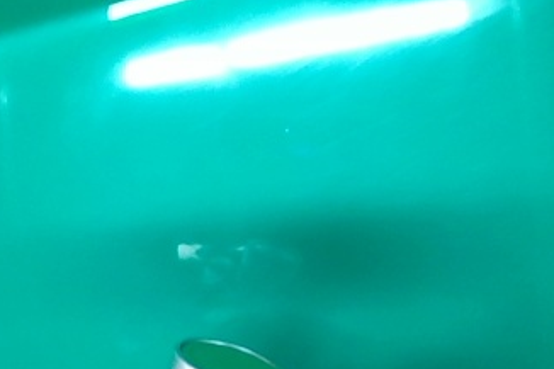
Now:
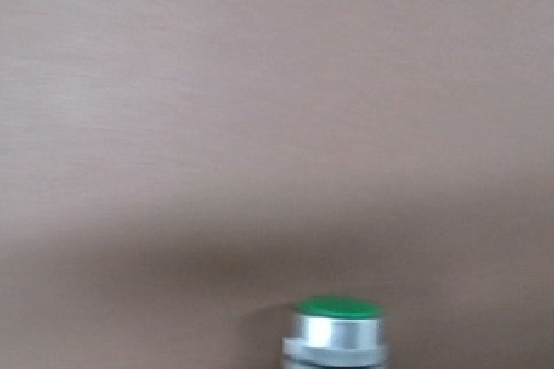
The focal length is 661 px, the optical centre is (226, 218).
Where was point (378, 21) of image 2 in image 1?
out of view
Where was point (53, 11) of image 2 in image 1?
out of view
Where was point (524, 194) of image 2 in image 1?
out of view
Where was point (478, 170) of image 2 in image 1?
out of view
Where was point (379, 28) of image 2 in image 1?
out of view
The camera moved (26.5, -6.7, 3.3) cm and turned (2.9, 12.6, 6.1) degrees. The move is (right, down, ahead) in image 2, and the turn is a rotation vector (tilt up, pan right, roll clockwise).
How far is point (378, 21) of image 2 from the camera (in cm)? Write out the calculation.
Match in image 1: out of view, so can't triangulate
Depth by eye ≈ 21.0 cm
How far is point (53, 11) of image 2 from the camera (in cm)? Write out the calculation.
Match in image 1: out of view, so can't triangulate
Depth by eye ≈ 19.9 cm
